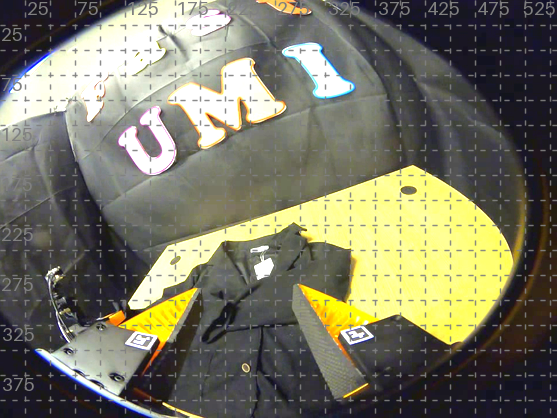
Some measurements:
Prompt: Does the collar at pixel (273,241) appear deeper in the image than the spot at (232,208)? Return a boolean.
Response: false

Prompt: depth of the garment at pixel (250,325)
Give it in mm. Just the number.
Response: 267

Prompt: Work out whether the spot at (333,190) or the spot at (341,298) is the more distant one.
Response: spot at (333,190)

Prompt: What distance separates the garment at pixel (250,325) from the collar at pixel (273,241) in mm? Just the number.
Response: 253

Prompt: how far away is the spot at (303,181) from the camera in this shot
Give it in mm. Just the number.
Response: 689

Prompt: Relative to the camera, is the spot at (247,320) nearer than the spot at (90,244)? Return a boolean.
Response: true

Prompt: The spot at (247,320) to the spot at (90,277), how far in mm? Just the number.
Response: 889

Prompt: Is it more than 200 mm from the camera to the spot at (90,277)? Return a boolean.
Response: true

